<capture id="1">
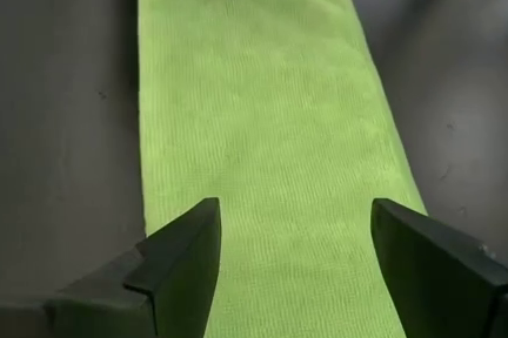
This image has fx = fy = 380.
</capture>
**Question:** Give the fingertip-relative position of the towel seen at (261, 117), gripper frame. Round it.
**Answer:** 1 cm left; 0 cm up; 12 cm forward

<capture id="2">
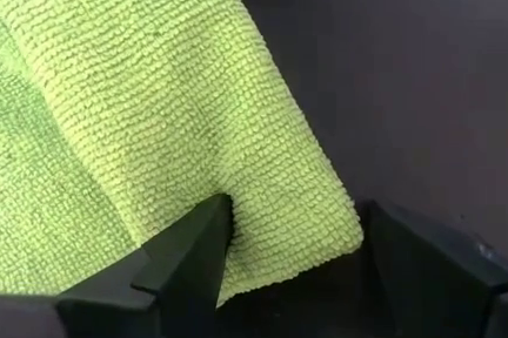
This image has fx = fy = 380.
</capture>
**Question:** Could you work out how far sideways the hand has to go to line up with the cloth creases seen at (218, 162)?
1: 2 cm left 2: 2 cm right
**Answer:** 1

